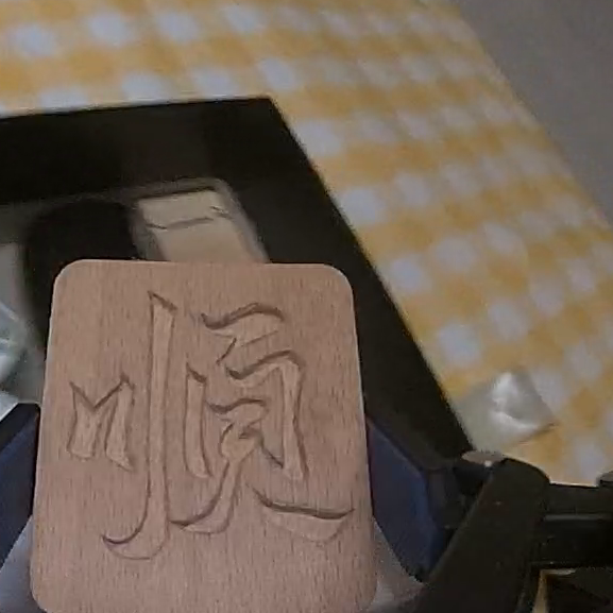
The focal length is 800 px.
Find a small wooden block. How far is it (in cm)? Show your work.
Position in the image: (202, 484)
Edges: (39, 441), (365, 446)
Span in the image = √((365 − 39)² + (446 − 441)²) = 326 px
Physical span ≈ 5.7 cm
Distance = focal length × physical span / span in the image = 800 × 5.7 / 326 = 14.0 cm
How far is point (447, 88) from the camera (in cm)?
46.5
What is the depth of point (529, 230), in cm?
41.5
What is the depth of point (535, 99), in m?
0.51
